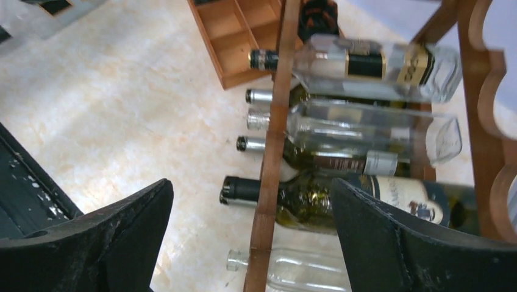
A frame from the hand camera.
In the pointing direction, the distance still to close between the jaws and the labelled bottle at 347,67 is 22 cm.
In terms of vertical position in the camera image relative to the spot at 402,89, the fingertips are further down.
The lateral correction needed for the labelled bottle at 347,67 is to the right.
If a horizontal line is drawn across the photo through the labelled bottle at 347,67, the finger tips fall below it.
